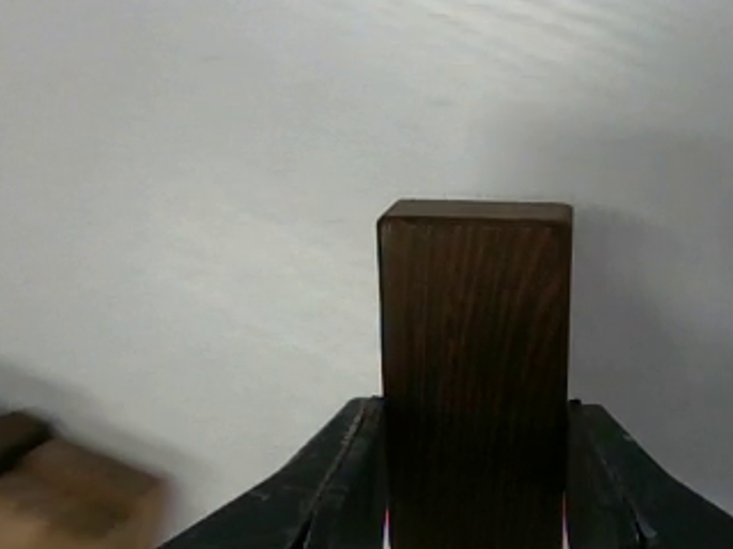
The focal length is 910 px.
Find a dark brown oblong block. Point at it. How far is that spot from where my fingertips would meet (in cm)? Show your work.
Where the fingertips would meet: pixel (474, 421), depth ≈ 14.9 cm
Dark brown oblong block: pixel (474, 274), depth ≈ 13.7 cm
Ahead = object depth - fingertip depth = 13.7 - 14.9 = -1.2 cm
Right of the fingertips ≈ 0.0 cm
Down from the fingertips ≈ -2.4 cm
Straight-line distance = √(ahead² + right² + down²) = √((-1.2)² + 0.0² + (-2.4)²) = 2.7 cm
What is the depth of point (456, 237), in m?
0.136
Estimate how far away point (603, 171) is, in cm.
17.8
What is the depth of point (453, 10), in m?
0.176
